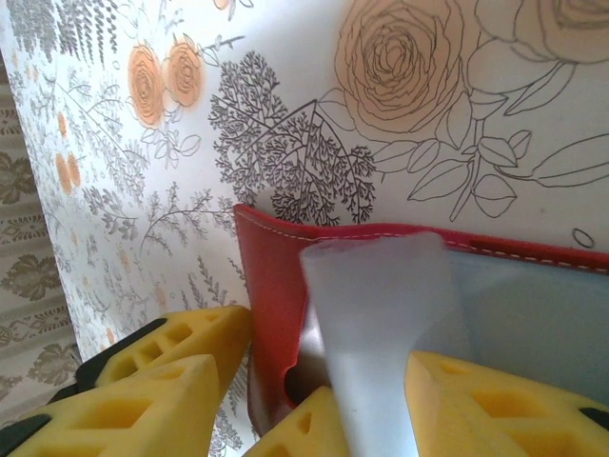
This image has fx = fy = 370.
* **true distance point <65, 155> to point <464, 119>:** 13.8 in
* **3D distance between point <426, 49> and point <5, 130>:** 23.0 in
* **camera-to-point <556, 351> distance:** 3.1 in
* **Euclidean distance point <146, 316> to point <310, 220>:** 8.0 in
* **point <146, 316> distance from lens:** 10.8 in
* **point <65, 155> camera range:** 12.9 in
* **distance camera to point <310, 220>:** 5.0 in
